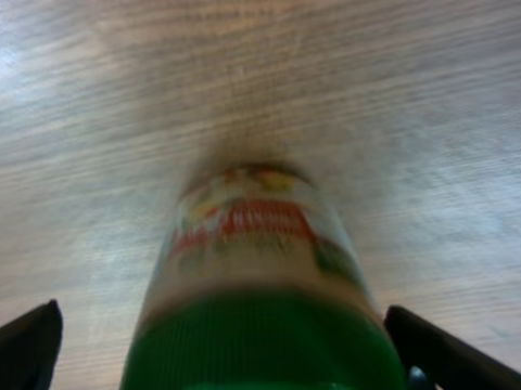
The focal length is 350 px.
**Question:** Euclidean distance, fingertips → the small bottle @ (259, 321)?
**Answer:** 0.031 m.

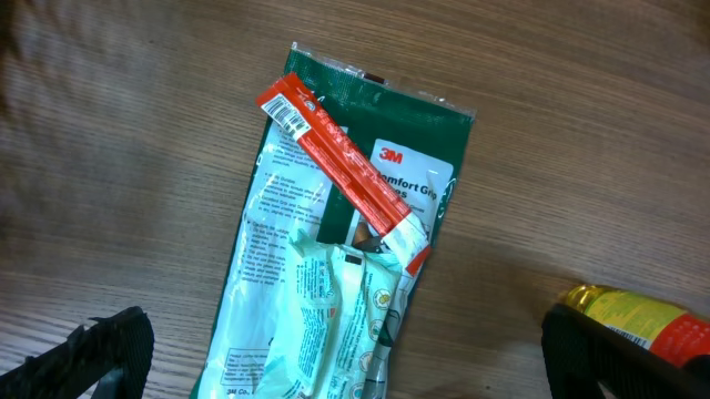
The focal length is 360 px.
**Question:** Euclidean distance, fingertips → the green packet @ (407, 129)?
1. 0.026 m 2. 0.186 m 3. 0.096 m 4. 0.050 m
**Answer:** 2

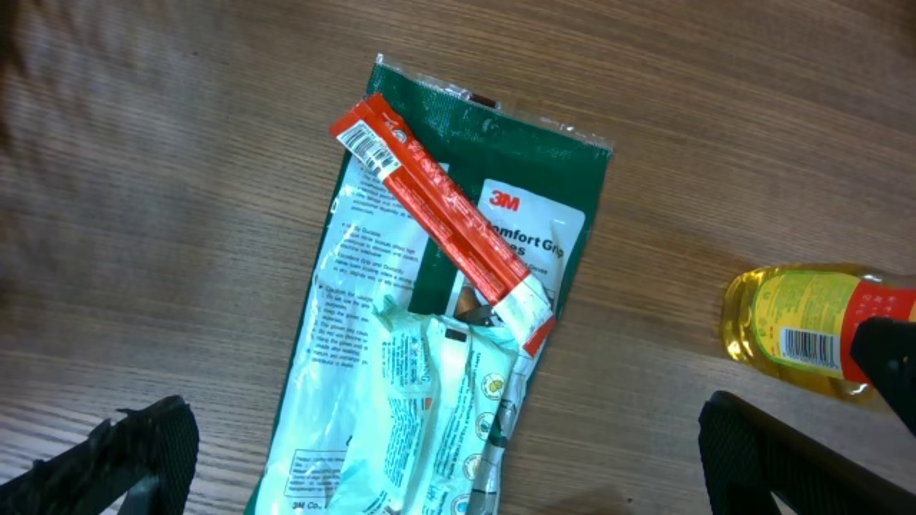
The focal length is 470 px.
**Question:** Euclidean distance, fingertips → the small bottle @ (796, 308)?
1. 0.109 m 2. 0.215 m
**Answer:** 2

